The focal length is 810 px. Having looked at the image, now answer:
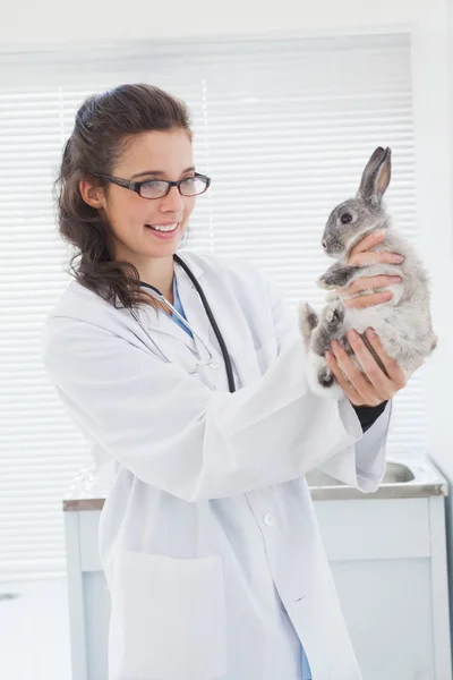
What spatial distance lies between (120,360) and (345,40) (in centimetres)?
210

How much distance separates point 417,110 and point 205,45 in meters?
0.82

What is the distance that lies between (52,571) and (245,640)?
196cm

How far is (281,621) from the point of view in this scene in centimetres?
148

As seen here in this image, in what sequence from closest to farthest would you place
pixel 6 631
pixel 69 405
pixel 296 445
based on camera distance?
pixel 296 445 < pixel 69 405 < pixel 6 631

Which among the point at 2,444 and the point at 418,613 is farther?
the point at 2,444

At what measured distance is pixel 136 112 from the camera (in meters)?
1.48

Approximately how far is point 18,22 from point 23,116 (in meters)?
0.45

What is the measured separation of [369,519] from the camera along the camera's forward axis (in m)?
2.48

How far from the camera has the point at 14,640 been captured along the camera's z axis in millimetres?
2914

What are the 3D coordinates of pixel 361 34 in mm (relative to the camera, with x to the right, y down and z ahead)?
(497, -1120, 2969)

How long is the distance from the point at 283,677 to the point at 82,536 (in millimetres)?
1147

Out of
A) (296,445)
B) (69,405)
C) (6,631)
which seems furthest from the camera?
(6,631)

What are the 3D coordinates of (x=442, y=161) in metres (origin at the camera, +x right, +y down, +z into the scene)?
(0.68, -0.56, 2.56)

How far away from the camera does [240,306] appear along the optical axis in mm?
1692

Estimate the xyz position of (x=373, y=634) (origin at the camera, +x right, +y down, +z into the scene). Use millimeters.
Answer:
(451, 904, 2490)

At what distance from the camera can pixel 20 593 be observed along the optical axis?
3.16 metres

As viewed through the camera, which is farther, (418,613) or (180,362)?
(418,613)

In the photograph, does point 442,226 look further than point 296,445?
Yes

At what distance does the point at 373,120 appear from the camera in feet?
10.1

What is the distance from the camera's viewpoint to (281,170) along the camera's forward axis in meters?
3.11

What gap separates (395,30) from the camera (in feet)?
9.50

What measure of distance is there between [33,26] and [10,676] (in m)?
2.17
